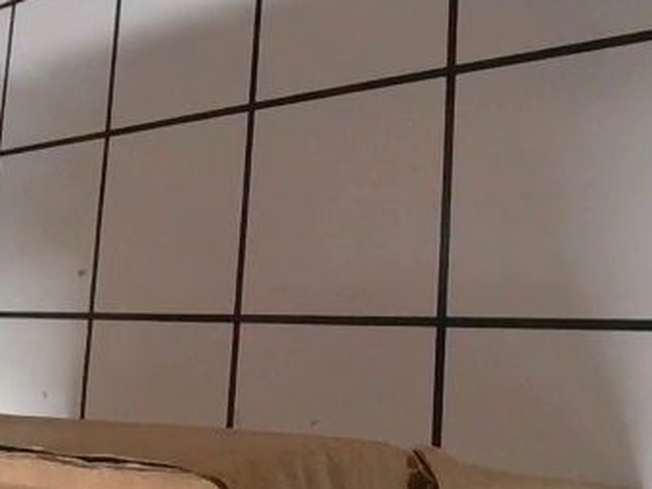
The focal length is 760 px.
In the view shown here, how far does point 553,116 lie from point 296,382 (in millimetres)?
147

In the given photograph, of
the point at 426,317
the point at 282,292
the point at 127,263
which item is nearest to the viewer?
the point at 426,317

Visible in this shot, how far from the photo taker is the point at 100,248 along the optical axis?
1.318 ft

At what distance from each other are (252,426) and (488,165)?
0.490 ft

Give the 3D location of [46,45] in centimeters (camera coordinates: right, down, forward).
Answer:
(-16.8, -12.0, 45.6)

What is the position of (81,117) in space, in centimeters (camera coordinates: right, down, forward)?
(-13.9, -7.1, 42.7)

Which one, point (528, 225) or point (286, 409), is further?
point (286, 409)

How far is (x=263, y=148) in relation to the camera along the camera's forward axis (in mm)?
353

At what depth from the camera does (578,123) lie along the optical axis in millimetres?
277

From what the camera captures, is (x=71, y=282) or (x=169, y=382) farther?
(x=71, y=282)

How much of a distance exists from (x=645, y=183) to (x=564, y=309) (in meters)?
0.050

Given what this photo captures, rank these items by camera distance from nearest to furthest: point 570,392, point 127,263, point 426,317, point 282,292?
1. point 570,392
2. point 426,317
3. point 282,292
4. point 127,263

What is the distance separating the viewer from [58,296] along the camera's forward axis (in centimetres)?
41.4

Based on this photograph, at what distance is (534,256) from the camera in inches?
10.93

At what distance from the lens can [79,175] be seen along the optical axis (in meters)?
0.420

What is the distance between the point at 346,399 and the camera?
1.009 ft

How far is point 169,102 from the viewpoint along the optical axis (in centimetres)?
39.1

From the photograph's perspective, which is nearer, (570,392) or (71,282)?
(570,392)

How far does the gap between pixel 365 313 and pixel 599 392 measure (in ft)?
0.312

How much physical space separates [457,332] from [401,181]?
66 millimetres

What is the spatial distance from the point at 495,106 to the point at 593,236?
6.4cm

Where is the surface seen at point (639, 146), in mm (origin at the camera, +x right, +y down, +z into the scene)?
(106, -33, 265)

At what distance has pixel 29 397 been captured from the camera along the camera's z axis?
1.356 feet
